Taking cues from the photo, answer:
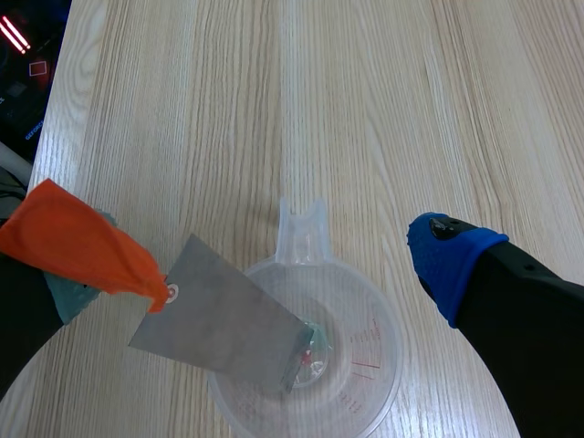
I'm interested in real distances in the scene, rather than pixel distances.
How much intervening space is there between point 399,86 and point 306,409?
0.287 metres

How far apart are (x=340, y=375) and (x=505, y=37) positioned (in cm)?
36.8

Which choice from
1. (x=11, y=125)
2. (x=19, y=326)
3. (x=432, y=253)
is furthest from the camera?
(x=11, y=125)

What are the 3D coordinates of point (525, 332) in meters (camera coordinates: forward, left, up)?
(0.072, -0.047, -0.024)

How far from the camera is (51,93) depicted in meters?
0.311

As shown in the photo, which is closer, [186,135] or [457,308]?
[457,308]

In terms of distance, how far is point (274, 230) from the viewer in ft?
0.930

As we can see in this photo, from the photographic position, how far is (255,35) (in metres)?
0.346

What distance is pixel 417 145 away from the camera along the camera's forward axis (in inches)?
12.47

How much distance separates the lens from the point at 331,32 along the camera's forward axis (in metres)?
0.353

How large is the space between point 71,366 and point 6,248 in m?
0.214

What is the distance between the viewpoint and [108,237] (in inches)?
3.38

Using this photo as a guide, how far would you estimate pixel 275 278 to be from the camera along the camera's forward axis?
0.203 metres

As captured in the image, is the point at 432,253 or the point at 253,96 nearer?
the point at 432,253

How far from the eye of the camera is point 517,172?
1.027 ft

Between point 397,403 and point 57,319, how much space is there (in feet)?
0.757

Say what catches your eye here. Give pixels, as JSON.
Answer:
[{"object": "grey plate", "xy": [219, 323]}, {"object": "clear cup", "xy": [364, 364]}]

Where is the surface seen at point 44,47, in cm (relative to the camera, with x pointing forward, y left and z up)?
(90.3, 65.0, 43.4)
